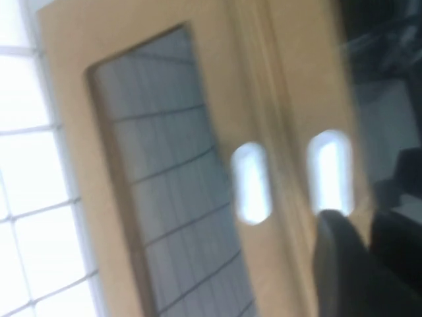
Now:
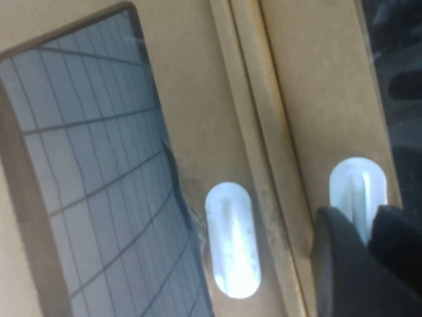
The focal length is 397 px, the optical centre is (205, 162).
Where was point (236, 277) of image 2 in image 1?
[250, 203]
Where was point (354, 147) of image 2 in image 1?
[323, 115]
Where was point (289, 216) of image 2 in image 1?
[283, 162]
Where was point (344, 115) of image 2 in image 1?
[316, 95]
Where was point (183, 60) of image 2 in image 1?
[216, 64]
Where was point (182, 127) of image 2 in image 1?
[215, 107]
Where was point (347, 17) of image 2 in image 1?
[315, 33]
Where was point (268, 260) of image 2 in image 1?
[271, 192]
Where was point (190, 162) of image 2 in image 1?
[221, 130]
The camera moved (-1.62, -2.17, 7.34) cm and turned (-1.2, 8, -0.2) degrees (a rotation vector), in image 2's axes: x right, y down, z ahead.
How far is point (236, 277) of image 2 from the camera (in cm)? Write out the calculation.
In image 1: (250, 203)
Lens distortion: small
Without the rotation = (250, 203) rotated by (1.2, -8, 0.2) degrees = (194, 194)
Disparity in y = 194 - 277 = -83 px
Pixels from centre = 194 - 162 = 32 px
Depth = (focal length * move down - pixels from centre * move ahead) / disparity = (397 * (-2.17) - 32 * 7.34) / (-83) = (-861.49 - 234.88) / (-83) = -1096.37 / (-83) = 13.2 cm
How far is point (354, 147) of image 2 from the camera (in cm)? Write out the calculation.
In image 1: (323, 115)
Lens distortion: small
Without the rotation = (323, 115) rotated by (1.2, -8, 0.2) degrees = (265, 108)
Disparity in x = 265 - 354 = -89 px
Pixels from centre = 265 - 205 = 60 px
Depth = (focal length * move right - pixels from centre * move ahead) / disparity = (397 * (-1.62) - 60 * 7.34) / (-89) = (-643.14 - 440.4) / (-89) = -1083.54 / (-89) = 12.2 cm
